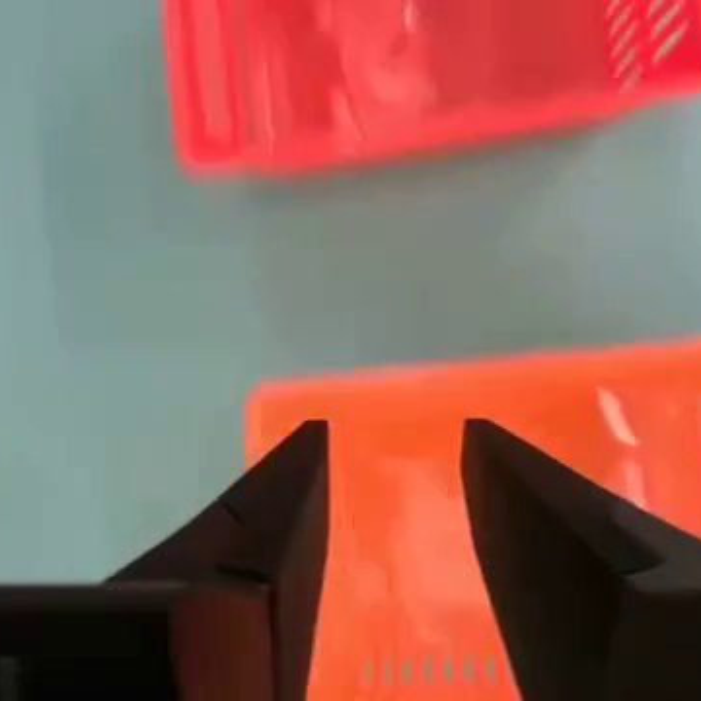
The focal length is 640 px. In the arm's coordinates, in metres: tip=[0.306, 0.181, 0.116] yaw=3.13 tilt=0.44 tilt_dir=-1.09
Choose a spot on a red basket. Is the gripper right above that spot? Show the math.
Red basket: pixel (318, 84)
Spot straight below the gripper: (452, 405)
Error right in the image ≈ -0.047 m
Error up in the image ≈ 0.114 m
Image right, in the arm's axes = (cos(yaw), sin(yaw)) = (cos(3.13), sin(3.13)) = (-1.000, 0.012)
Image up, in the arm's axes = (-sin(yaw), cos(yaw)) = (-0.012, -1.000)
Move = error right × image right + error up × image up = -0.047 × (-1.000, 0.012) + 0.114 × (-0.012, -1.000) = (0.046, -0.115) m
Target = tip + move = (0.306, 0.181) + (0.046, -0.115) = (0.352, 0.066) m
Distance to move = √(0.046² + (-0.115)²) = 0.124 m
Lined up (within 0.02 m)? 0.124 ≥ 0.02, so no
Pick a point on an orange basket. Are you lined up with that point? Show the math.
Orange basket: pixel (686, 421)
Spot straight below the gripper: (452, 405)
Error right in the image ≈ 0.075 m
Error up in the image ≈ -0.005 m
Image right, in the arm's axes = (cos(yaw), sin(yaw)) = (cos(3.13), sin(3.13)) = (-1.000, 0.012)
Image up, in the arm's axes = (-sin(yaw), cos(yaw)) = (-0.012, -1.000)
Move = error right × image right + error up × image up = 0.075 × (-1.000, 0.012) + (-0.005) × (-0.012, -1.000) = (-0.075, 0.006) m
Target = tip + move = (0.306, 0.181) + (-0.075, 0.006) = (0.231, 0.187) m
Distance to move = √((-0.075)² + 0.006²) = 0.075 m
Lined up (within 0.02 m)? 0.075 ≥ 0.02, so no
